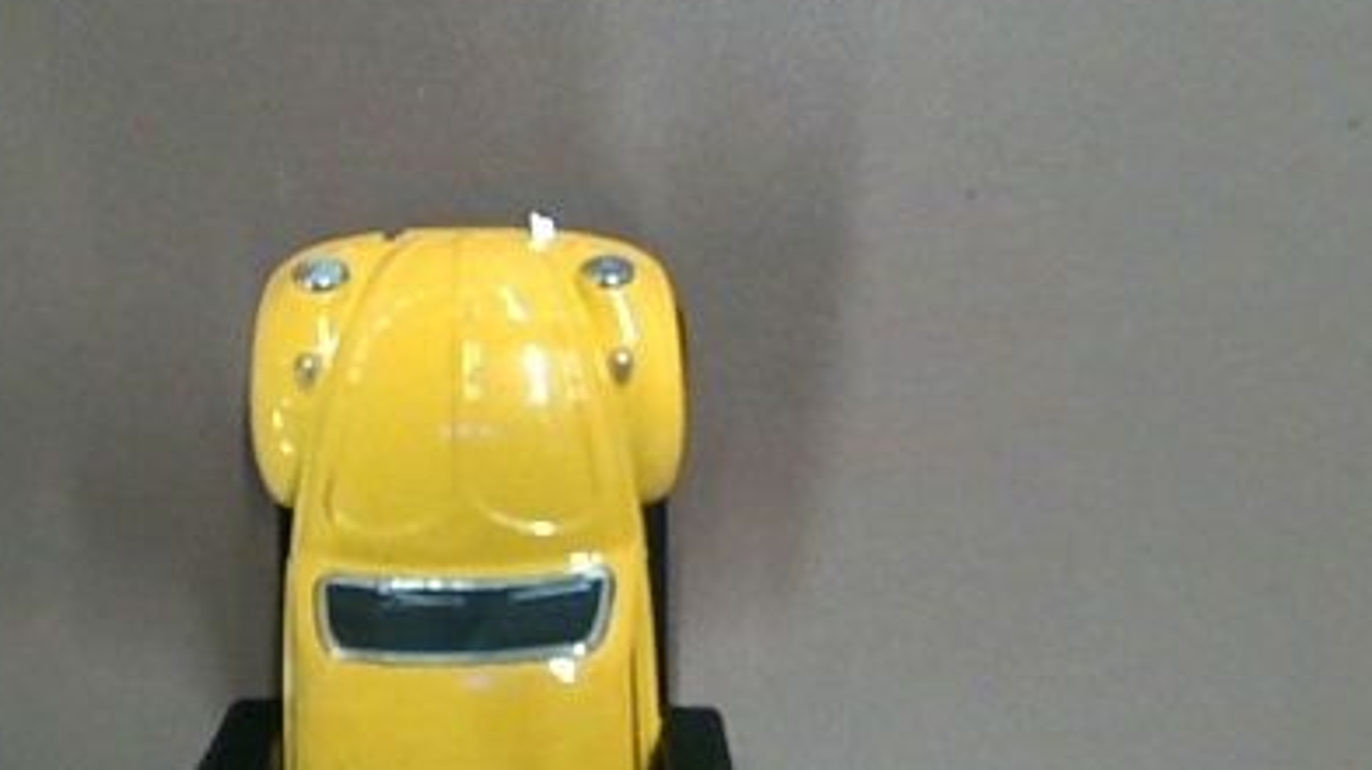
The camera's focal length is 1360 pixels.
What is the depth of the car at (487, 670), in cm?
13.7
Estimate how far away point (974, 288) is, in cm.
16.8
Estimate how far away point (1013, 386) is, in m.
0.169
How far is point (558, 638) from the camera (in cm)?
13.0
